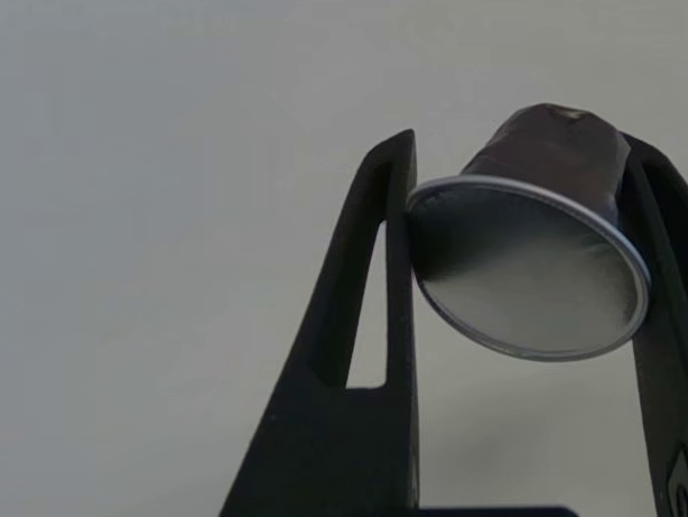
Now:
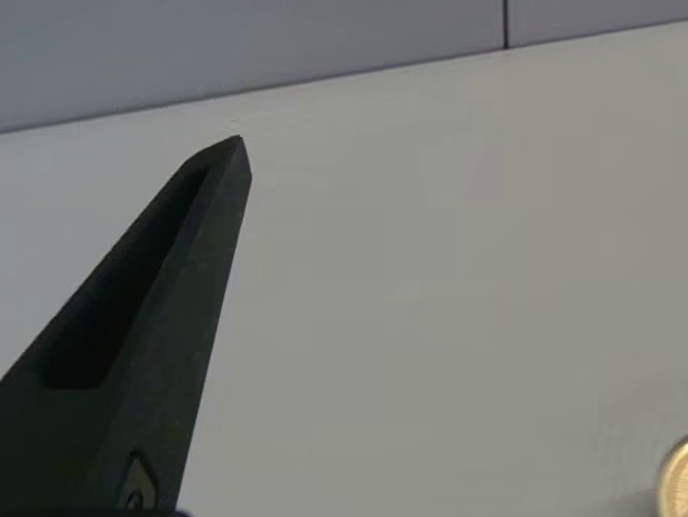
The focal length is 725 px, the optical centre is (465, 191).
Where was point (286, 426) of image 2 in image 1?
[180, 267]
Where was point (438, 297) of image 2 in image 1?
[396, 61]
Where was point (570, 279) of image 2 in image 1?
[587, 28]
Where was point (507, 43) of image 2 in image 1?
out of view
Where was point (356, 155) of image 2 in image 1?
out of view
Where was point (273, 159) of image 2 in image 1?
out of view
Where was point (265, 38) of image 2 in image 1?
out of view
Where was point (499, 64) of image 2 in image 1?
out of view
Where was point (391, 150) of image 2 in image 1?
out of view
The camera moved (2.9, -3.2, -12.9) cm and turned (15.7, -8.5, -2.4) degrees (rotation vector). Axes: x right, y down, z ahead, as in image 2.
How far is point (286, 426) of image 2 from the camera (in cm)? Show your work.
Same point in image 1: (180, 267)
Lens distortion: small
With the camera's turn undone = (180, 267) rotated by (-15.7, 8.5, 2.4) degrees = (277, 460)
Shift in y = 460 - 426 = 34 px
Pixels from centre = 460 - 191 = 269 px
Depth = (focal length * move down - pixels from centre * move ahead) / shift = (725 * (-3.2) - 269 * (-12.9)) / 34 = (-2320 - (-3470.1)) / 34 = 1150.1 / 34 = 33.8 cm
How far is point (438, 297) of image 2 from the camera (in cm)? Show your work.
Same point in image 1: (396, 61)
Lens distortion: small
With the camera's turn undone = (396, 61) rotated by (-15.7, 8.5, 2.4) degrees = (506, 261)
Shift in x = 506 - 438 = 68 px
Pixels from centre = 506 - 465 = 41 px
Depth = (focal length * move right - pixels from centre * move ahead) / shift = (725 * 2.9 - 41 * (-12.9)) / 68 = (2102.5 - (-528.9)) / 68 = 2631.4 / 68 = 38.7 cm
